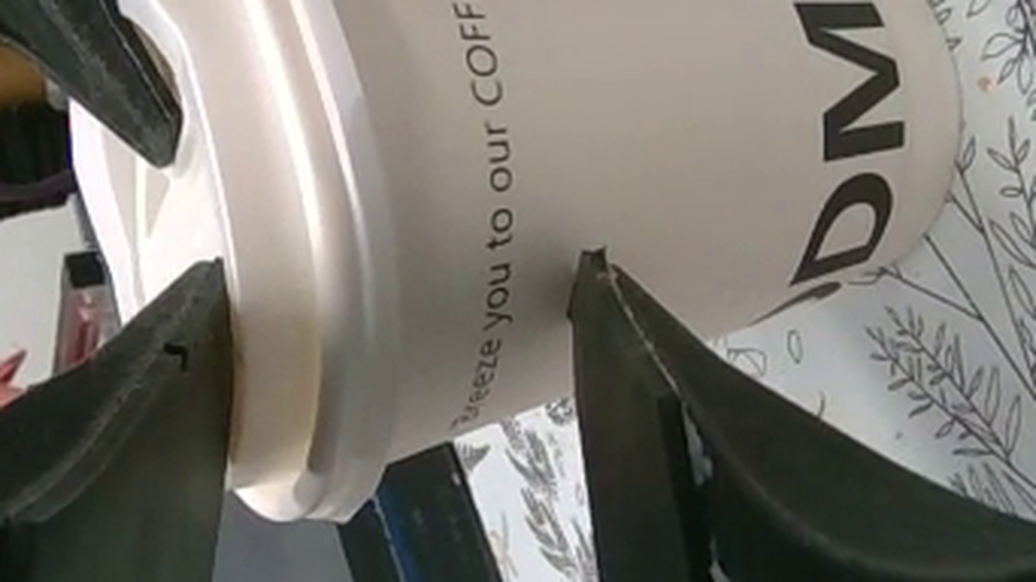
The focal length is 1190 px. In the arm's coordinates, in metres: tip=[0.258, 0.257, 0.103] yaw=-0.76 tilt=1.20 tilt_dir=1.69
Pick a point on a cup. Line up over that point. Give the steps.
Cup: pixel (446, 92)
Going straight down, the gripper lands at: (865, 204)
Gap right in the image: about 0.008 m, ignoring height (the point only appears left of the landing spot because of the viewpoint)
Gap up in the image: about 0.026 m
Image right, in the arm's axes = (cos(yaw), sin(yaw)) = (cos(-0.76), sin(-0.76)) = (0.725, -0.689)
Image up, in the arm's axes = (-sin(yaw), cos(yaw)) = (0.689, 0.725)
Move = gap right * image right + gap up * image up = 0.008 * (0.725, -0.689) + 0.026 * (0.689, 0.725) = (0.024, 0.013) m
Target = tip + move = (0.258, 0.257) + (0.024, 0.013) = (0.282, 0.270) m
Length of the move = sqrt(0.024^2 + 0.013^2) = 0.027 m
Lined up before moving (within 0.02 m)? 0.027 >= 0.02, so no
